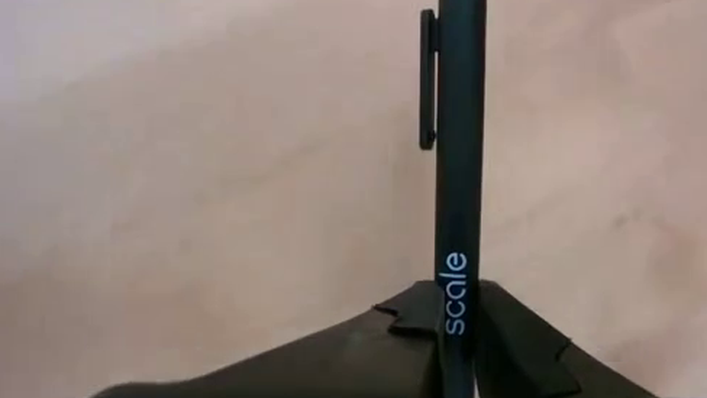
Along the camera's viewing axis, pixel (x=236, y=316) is 0.133 m out.
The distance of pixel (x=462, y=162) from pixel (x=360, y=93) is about 0.063 m.
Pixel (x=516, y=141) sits 0.143 m from the camera.
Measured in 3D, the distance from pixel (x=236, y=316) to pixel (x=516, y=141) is 0.098 m.
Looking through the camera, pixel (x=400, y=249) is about 0.138 m away.
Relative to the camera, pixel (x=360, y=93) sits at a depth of 0.143 m.
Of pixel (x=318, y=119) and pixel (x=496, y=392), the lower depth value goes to pixel (x=496, y=392).
